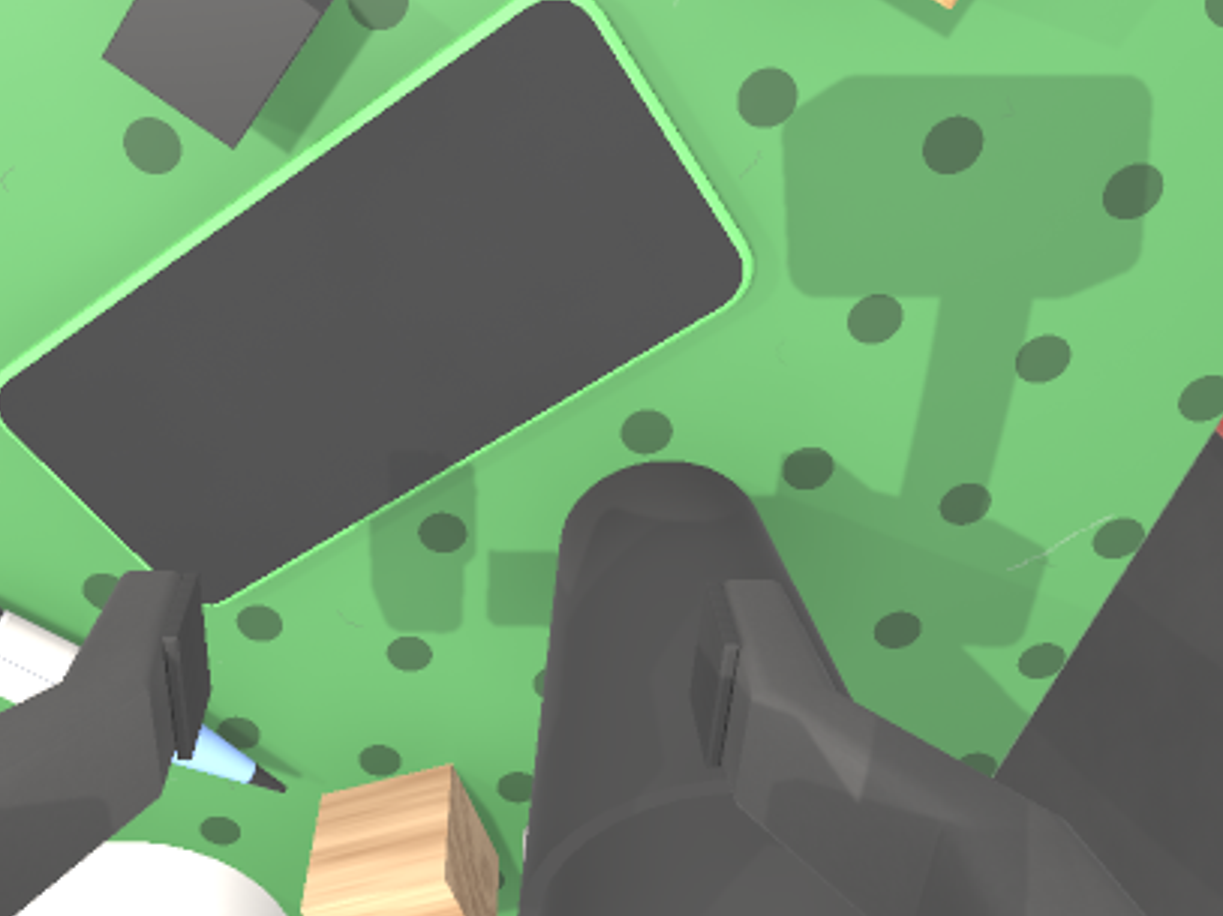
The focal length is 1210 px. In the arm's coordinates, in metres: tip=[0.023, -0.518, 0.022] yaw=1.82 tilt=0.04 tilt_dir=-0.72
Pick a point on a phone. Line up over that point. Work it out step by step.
Phone: pixel (386, 304)
Spot straight below the gripper: (473, 337)
Offset right in the picture ≈ -0.018 m
Offset up in the picture ≈ 0.007 m
Picture right, in the arm's axes = (cos(yaw), sin(yaw)) = (cos(1.82), sin(1.82)) = (-0.247, 0.969)
Picture up, in the arm's axes = (-sin(yaw), cos(yaw)) = (-0.969, -0.247)
Move = offset right * picture right + offset up * picture up = -0.018 * (-0.247, 0.969) + 0.007 * (-0.969, -0.247) = (-0.002, -0.019) m
New position = tip + move = (0.023, -0.518) + (-0.002, -0.019) = (0.021, -0.537) m
Length of the move = sqrt((-0.002)^2 + (-0.019)^2) = 0.019 m
Lined up before moving (within 0.02 m)? 0.019 < 0.02, so yes
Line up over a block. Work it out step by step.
Block: pixel (220, 19)
Spot straight below the gripper: (473, 337)
Offset right in the picture ≈ -0.044 m
Offset up in the picture ≈ 0.065 m
Picture right, in the arm's axes = (cos(yaw), sin(yaw)) = (cos(1.82), sin(1.82)) = (-0.247, 0.969)
Picture up, in the arm's axes = (-sin(yaw), cos(yaw)) = (-0.969, -0.247)
Move = offset right * picture right + offset up * picture up = -0.044 * (-0.247, 0.969) + 0.065 * (-0.969, -0.247) = (-0.052, -0.059) m
New position = tip + move = (0.023, -0.518) + (-0.052, -0.059) = (-0.029, -0.577) m
Length of the move = sqrt((-0.052)^2 + (-0.059)^2) = 0.079 m
Lined up before moving (within 0.02 m)? 0.079 >= 0.02, so no
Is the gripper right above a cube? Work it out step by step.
Cube: pixel (404, 860)
Spot straight below the gripper: (473, 337)
Offset right in the picture ≈ -0.013 m
Offset up in the picture ≈ -0.134 m
Picture right, in the arm's axes = (cos(yaw), sin(yaw)) = (cos(1.82), sin(1.82)) = (-0.247, 0.969)
Picture up, in the arm's axes = (-sin(yaw), cos(yaw)) = (-0.969, -0.247)
Move = offset right * picture right + offset up * picture up = -0.013 * (-0.247, 0.969) + (-0.134) * (-0.969, -0.247) = (0.133, 0.021) m
New position = tip + move = (0.023, -0.518) + (0.133, 0.021) = (0.156, -0.497) m
Length of the move = sqrt(0.133^2 + 0.021^2) = 0.135 m
Lined up (within 0.02 m)? 0.135 >= 0.02, so no
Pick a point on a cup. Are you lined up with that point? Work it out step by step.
Cup: pixel (653, 755)
Spot straight below the gripper: (473, 337)
Offset right in the picture ≈ 0.031 m
Offset up in the picture ≈ -0.027 m
Picture right, in the arm's axes = (cos(yaw), sin(yaw)) = (cos(1.82), sin(1.82)) = (-0.247, 0.969)
Picture up, in the arm's axes = (-sin(yaw), cos(yaw)) = (-0.969, -0.247)
Move = offset right * picture right + offset up * picture up = 0.031 * (-0.247, 0.969) + (-0.027) * (-0.969, -0.247) = (0.019, 0.037) m
New position = tip + move = (0.023, -0.518) + (0.019, 0.037) = (0.042, -0.481) m
Length of the move = sqrt(0.019^2 + 0.037^2) = 0.042 m
Lined up (within 0.02 m)? 0.042 >= 0.02, so no
